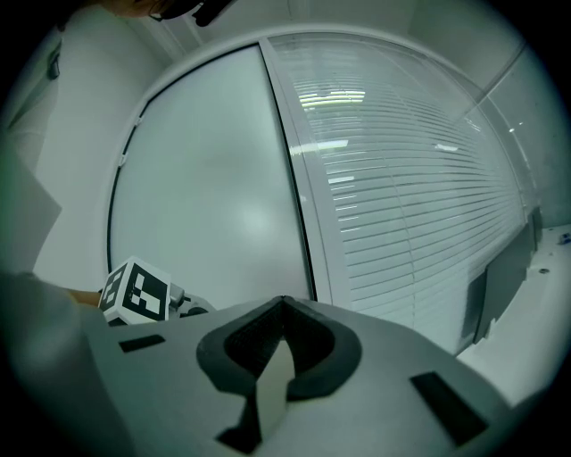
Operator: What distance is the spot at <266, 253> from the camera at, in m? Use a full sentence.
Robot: The camera is separated from the spot at <266, 253> by 0.263 m.
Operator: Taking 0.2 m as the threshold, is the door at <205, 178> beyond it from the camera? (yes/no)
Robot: yes
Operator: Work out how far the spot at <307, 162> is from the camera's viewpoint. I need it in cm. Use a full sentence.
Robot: The spot at <307, 162> has a depth from the camera of 24.3 cm.
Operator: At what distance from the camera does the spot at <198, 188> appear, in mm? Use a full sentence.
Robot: The camera is separated from the spot at <198, 188> by 304 mm.
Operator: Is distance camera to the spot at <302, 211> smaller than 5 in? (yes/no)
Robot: no
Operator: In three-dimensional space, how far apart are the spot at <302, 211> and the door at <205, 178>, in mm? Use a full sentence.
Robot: The distance of the spot at <302, 211> from the door at <205, 178> is about 262 mm.
